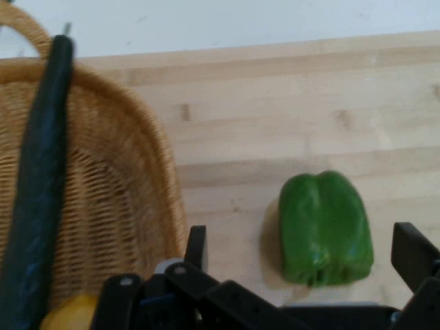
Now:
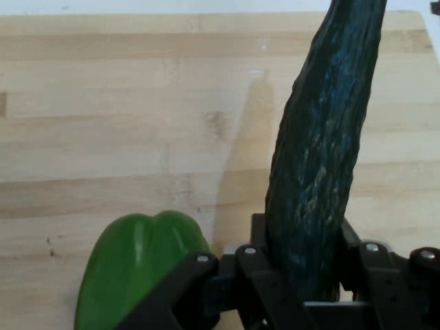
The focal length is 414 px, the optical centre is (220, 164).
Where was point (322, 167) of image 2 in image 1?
out of view
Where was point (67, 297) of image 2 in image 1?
[251, 239]
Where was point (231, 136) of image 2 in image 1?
[355, 127]
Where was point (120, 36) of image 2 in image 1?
[262, 60]
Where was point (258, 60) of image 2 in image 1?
[370, 71]
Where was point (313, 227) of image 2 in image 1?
out of view
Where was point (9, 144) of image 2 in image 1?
[196, 138]
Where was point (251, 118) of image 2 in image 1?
[370, 113]
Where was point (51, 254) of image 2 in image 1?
[235, 210]
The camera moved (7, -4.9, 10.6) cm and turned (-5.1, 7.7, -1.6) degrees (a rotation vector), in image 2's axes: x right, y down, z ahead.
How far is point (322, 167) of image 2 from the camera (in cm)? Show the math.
Match in image 1: out of view, so can't triangulate
Estimated depth ≈ 14.9 cm
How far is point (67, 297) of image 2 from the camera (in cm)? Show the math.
Match in image 1: (251, 239)
Lens distortion: small
Without the rotation = (251, 239) rotated by (5.1, -7.7, 1.6) degrees = (194, 201)
Shift in x = 194 − 67 = 127 px
Pixels from centre = 194 − 220 = -26 px
Depth = (focal length × move right − pixels from centre × move ahead) ÷ shift = (414 × 7 − (-26) × 10.6) ÷ 127 = (2898 − (-275.6)) ÷ 127 = 3173.6 ÷ 127 = 25.0 cm
